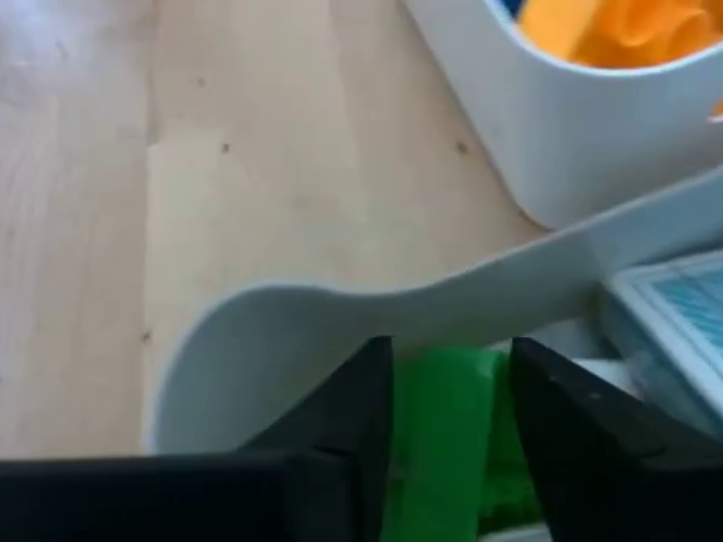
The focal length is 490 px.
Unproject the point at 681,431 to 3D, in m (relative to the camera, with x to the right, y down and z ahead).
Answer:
(0.043, 0.021, 0.060)

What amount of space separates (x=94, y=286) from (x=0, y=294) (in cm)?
3.5

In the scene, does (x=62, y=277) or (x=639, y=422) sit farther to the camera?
(x=62, y=277)

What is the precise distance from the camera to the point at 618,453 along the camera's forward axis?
0.191 feet

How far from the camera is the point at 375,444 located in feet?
0.254

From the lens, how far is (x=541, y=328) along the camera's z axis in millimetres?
125

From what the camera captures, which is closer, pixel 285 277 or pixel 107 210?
pixel 285 277

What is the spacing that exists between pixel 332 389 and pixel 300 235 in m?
0.082

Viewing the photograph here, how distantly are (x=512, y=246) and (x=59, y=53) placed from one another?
0.651 ft

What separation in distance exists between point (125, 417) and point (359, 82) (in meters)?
0.129

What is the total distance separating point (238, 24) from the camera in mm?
192

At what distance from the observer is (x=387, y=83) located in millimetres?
166

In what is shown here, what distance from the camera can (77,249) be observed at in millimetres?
172

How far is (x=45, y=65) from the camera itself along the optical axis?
0.683 ft

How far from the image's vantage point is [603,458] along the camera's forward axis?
6.2 cm

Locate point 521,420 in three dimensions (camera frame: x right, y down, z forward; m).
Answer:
(0.031, 0.029, 0.092)

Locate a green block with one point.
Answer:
(440, 437)

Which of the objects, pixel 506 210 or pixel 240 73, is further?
pixel 240 73
